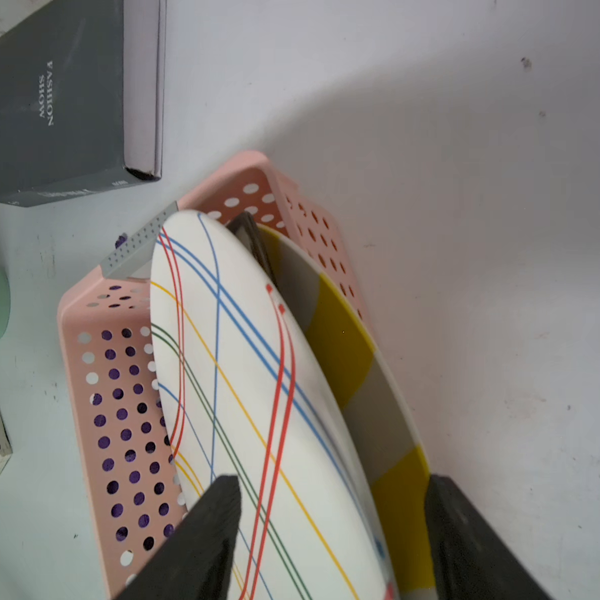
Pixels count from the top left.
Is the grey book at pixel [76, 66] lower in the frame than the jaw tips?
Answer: no
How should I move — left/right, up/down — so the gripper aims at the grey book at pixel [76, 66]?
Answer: 0.242 m left and 0.130 m up
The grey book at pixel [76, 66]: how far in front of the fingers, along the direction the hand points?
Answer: 0.317 m
